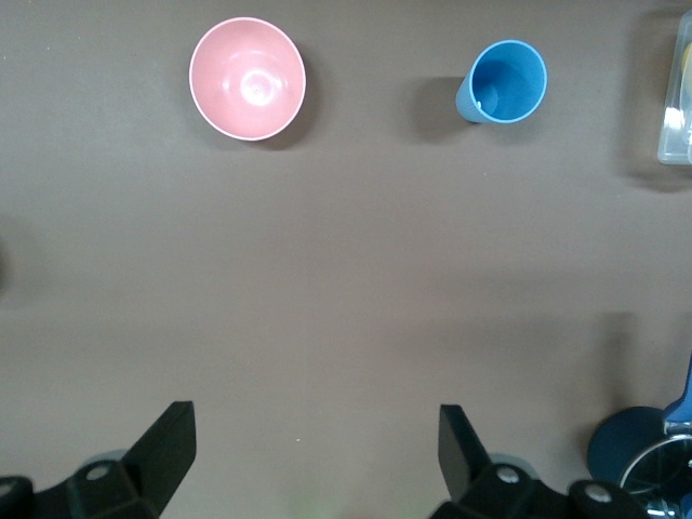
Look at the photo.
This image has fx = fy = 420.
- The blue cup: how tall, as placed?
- about 10.1 centimetres
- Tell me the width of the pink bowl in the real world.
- about 13.6 centimetres
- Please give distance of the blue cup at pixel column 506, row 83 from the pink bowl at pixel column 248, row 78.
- about 32.4 centimetres
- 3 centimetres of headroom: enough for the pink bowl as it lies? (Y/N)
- N
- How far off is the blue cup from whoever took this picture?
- about 51.3 centimetres
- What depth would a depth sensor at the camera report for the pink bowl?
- about 53.1 centimetres
